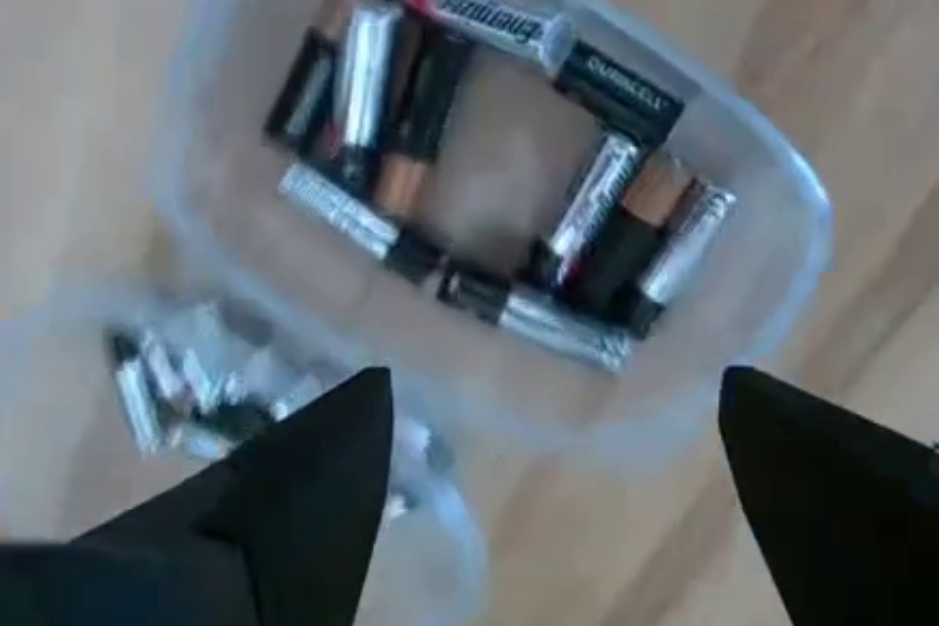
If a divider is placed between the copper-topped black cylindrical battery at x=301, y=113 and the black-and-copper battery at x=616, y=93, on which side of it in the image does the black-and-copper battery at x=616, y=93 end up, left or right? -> Right
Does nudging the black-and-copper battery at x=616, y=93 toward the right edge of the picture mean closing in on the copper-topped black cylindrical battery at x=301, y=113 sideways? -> No
